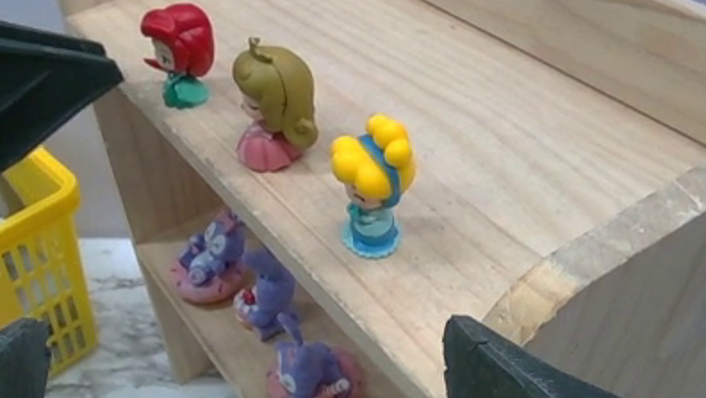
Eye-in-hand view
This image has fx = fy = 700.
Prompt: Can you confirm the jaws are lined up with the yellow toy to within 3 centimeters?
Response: No

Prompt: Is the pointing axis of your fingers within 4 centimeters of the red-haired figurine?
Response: No

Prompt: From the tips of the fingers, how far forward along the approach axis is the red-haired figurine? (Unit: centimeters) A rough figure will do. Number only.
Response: 22

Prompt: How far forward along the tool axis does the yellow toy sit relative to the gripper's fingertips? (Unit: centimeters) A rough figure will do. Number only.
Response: 10

